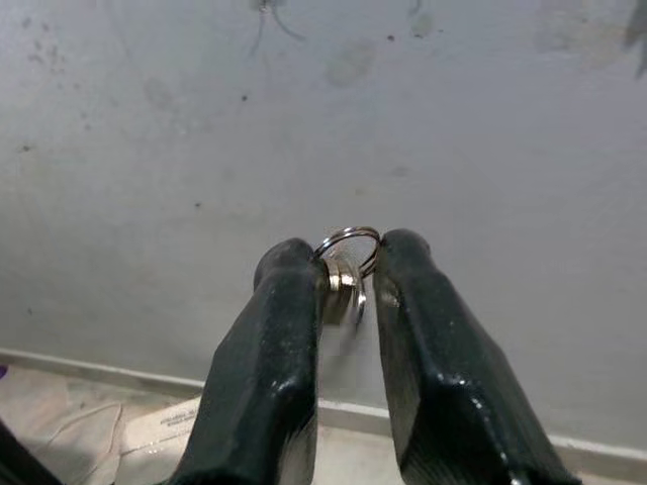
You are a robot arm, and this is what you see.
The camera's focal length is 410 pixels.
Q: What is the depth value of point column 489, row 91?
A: Roughly 50.7 cm from the viewpoint.
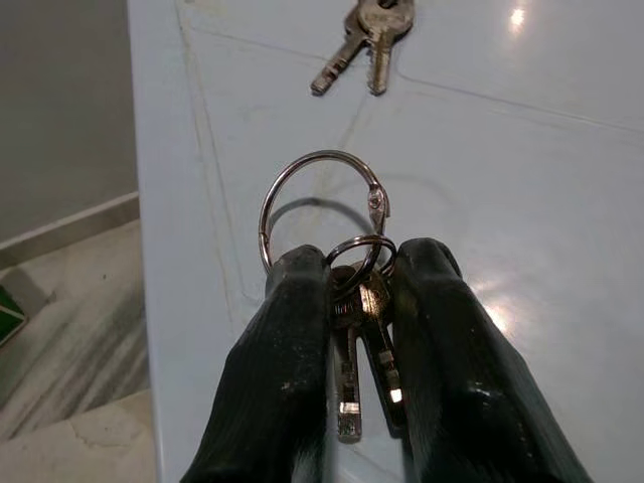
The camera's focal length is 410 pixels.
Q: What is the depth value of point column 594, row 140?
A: Roughly 13.0 cm from the viewpoint.
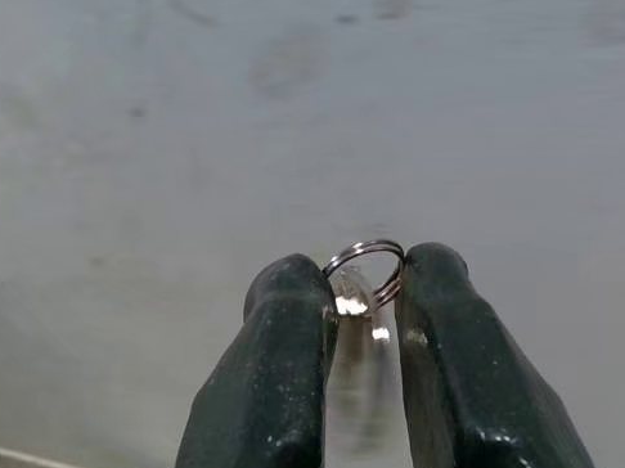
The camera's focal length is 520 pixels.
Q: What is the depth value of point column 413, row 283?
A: Roughly 8.8 cm from the viewpoint.
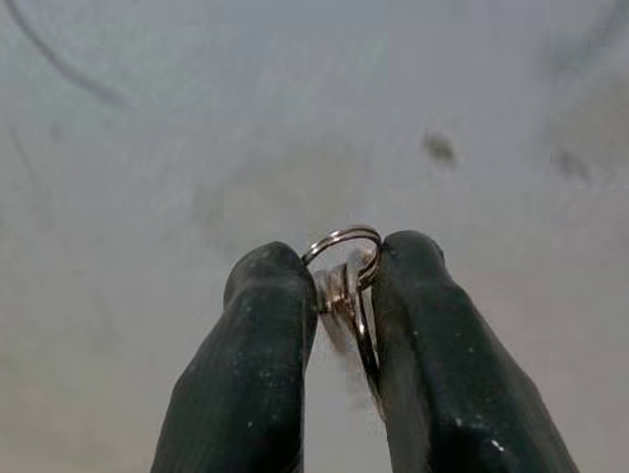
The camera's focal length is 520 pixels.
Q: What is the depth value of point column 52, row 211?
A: Roughly 23.4 cm from the viewpoint.
